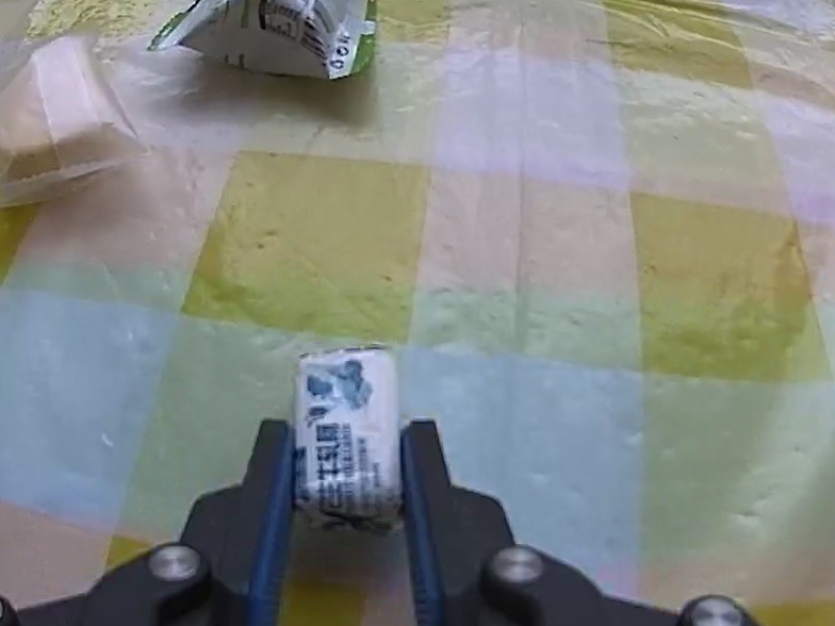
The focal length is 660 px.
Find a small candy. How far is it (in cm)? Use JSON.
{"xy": [347, 438], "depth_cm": 11.4}
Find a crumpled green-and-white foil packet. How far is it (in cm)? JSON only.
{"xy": [283, 22], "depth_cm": 18.6}
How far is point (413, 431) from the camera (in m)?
0.115
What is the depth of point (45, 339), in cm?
15.6
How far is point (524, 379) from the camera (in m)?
0.143
